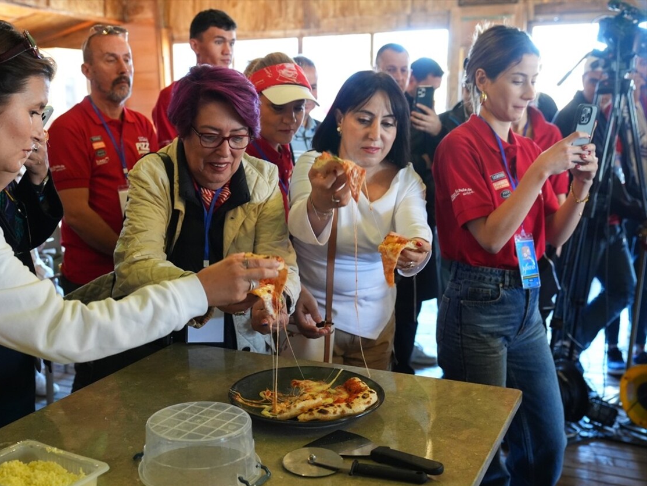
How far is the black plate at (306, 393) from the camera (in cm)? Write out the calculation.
Opposite edges: (229, 396), (384, 396)
Real size across the view ≈ 36.5 cm
Size in pixels = 384 - 229 = 155 px
Focal length ≈ 670 px
Distance = focal length × real size / size in pixels = 670 × 36.5 / 155 = 157.8 cm
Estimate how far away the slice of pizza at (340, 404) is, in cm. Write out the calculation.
Opposite edges: (299, 421), (359, 378)
Real size across the view ≈ 15.5 cm
Size in pixels = √((359 - 299)² + (421 - 378)²) = 74 px
Distance = focal length × real size / size in pixels = 670 × 15.5 / 74 = 140.3 cm
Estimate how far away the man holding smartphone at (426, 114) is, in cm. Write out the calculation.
Opposite edges: (425, 58), (424, 132)
Real size across the view ≈ 32.7 cm
Size in pixels = √((425 - 424)² + (132 - 58)²) = 74 px
Distance = focal length × real size / size in pixels = 670 × 32.7 / 74 = 296.1 cm
